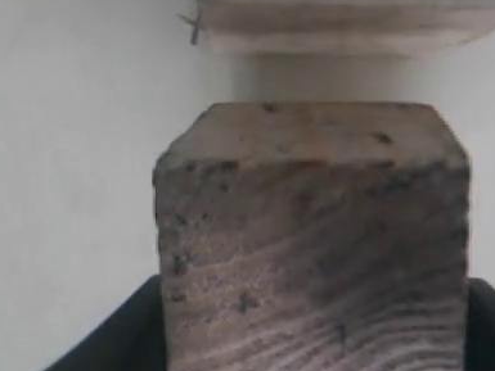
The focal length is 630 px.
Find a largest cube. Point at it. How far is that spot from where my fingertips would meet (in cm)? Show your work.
Where the fingertips would meet: at (322, 325), depth ≈ 12.0 cm
Largest cube: at (311, 220), depth ≈ 8.8 cm
Forward = object depth - fingertip depth = 8.8 - 12.0 = -3.2 cm
Right of the fingertips ≈ -0.2 cm
Down from the fingertips ≈ -2.4 cm
Total distance = √(forward² + right² + down²) = √((-3.2)² + (-0.2)² + (-2.4)²) = 4.0 cm
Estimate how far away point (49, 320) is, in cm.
16.4
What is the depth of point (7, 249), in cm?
16.3
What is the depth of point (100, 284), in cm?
16.6
